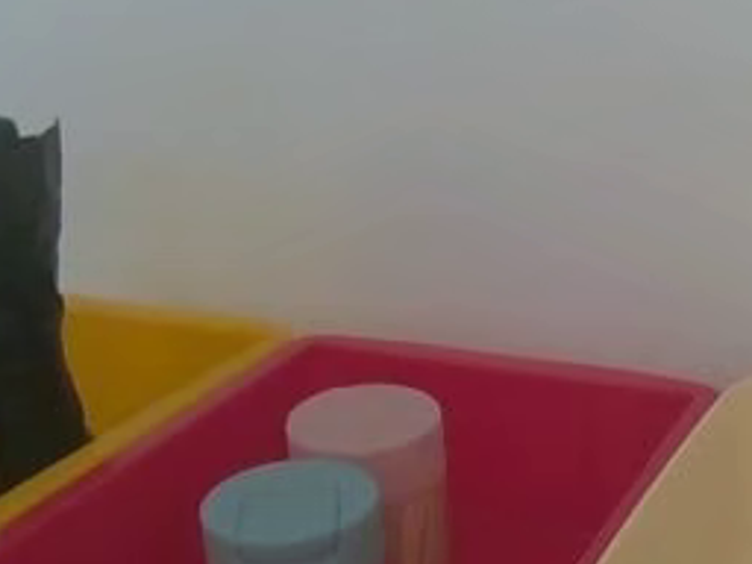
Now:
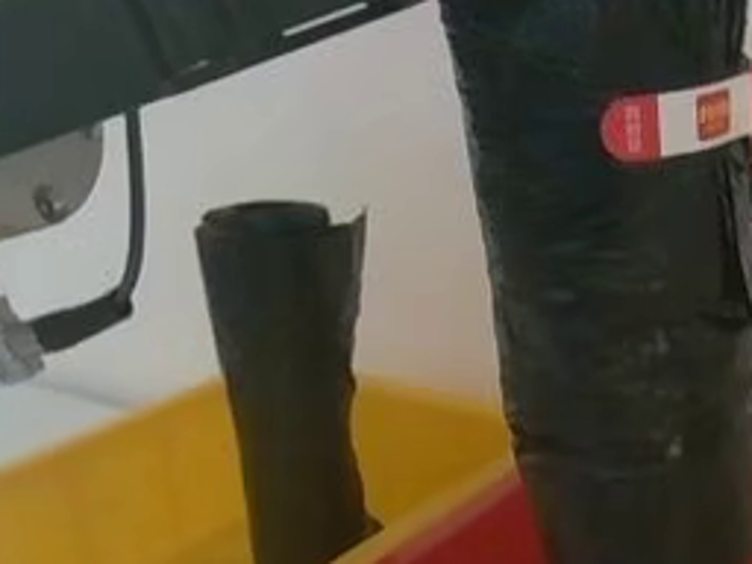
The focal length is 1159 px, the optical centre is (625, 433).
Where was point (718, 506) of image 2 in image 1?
moved
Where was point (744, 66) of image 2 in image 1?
moved
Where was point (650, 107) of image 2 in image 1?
moved
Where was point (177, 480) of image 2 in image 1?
out of view
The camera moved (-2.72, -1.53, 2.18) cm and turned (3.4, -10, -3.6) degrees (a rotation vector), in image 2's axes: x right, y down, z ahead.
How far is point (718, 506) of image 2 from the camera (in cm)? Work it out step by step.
Same point in image 1: it moved, so can't triangulate
Estimated depth ≈ 21.3 cm
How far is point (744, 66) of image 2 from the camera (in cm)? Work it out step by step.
Same point in image 1: it moved, so can't triangulate
Estimated depth ≈ 19.1 cm
